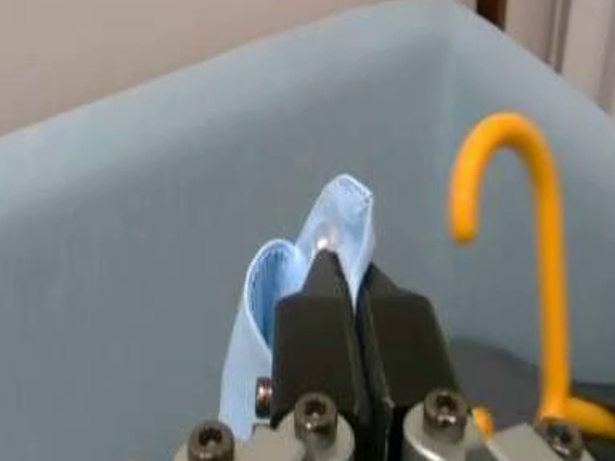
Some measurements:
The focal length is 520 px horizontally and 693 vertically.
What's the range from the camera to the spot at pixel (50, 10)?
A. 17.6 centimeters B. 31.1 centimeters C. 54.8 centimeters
C
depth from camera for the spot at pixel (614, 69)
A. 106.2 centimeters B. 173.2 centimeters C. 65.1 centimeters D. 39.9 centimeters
A
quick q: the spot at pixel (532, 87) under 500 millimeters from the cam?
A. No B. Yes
A
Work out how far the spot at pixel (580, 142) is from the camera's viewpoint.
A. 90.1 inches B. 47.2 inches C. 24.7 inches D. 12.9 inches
C
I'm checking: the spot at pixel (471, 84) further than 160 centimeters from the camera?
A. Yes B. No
B
